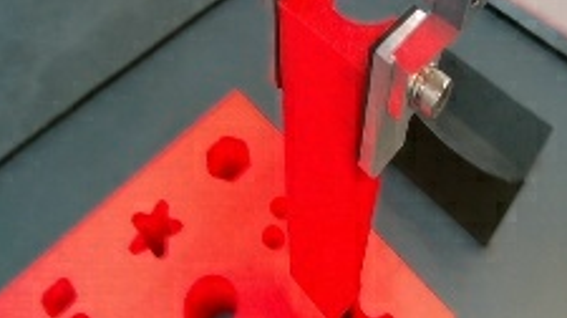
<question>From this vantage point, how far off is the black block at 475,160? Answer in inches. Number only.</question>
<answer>15.1</answer>
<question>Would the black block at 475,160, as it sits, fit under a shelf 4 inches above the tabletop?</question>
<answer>Yes</answer>
